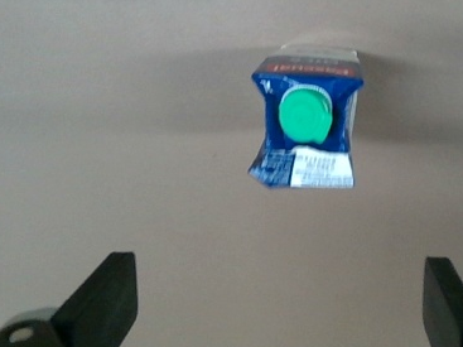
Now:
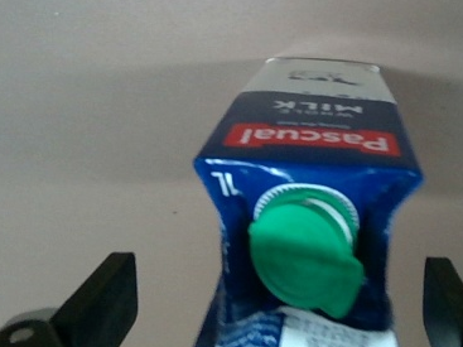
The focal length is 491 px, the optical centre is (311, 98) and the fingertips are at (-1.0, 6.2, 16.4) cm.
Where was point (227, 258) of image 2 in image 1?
[268, 123]
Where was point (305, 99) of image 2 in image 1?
[307, 58]
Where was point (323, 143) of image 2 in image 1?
[315, 71]
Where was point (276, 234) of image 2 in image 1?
[292, 106]
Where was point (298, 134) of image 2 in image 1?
[302, 67]
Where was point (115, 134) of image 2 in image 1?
[177, 98]
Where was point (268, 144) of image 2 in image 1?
[287, 71]
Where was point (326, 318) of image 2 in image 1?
[315, 149]
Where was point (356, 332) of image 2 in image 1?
[330, 157]
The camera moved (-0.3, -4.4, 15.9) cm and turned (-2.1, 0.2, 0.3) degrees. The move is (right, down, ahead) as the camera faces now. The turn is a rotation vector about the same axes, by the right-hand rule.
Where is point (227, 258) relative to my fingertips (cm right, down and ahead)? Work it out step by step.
Match in image 1: (268, 123)
Lens distortion: small
With the camera's turn undone = (268, 123) rotated by (2.1, -0.2, -0.3) degrees = (266, 105)
Disparity in y = 105 - 258 = -153 px
Pixels from centre = 105 - 98 = 7 px
Depth = (focal length * move down - pixels from centre * move ahead) / disparity = (491 * (-4.4) - 7 * 15.9) / (-153) = (-2160.4 - 111.3) / (-153) = -2271.7 / (-153) = 14.8 cm
Right of the camera = (x - centre x) * depth / focal length = (227 - 311) * 14.8 / 491 = -2.5 cm
Down from the camera = (y - centre y) * depth / focal length = (258 - 98) * 14.8 / 491 = 4.8 cm
From the fingertips = (right, down, depth) - fingertips = (-2.5, 4.8, 14.8) - (-1.0, 6.2, 16.4) = (-1.5, -1.4, -1.6) cm
Is that point where the fingertips would close? maybe
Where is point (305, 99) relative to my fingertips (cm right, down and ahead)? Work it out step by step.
Match in image 1: (307, 58)
Lens distortion: small
With the camera's turn undone = (307, 58) rotated by (2.1, -0.2, -0.3) degrees = (305, 40)
Disparity in y = 40 - 99 = -59 px
Pixels from centre = 40 - 98 = -58 px
Depth = (focal length * move down - pixels from centre * move ahead) / disparity = (491 * (-4.4) - (-58) * 15.9) / (-59) = (-2160.4 - (-922.2)) / (-59) = -1238.2 / (-59) = 21.0 cm
Right of the camera = (x - centre x) * depth / focal length = (305 - 311) * 21.0 / 491 = -0.3 cm
Down from the camera = (y - centre y) * depth / focal length = (99 - 98) * 21.0 / 491 = 0.0 cm
From the fingertips = (right, down, depth) - fingertips = (-0.3, 0.0, 21.0) - (-1.0, 6.2, 16.4) = (0.7, -6.2, 4.6) cm
Is that point where the fingertips would close? no
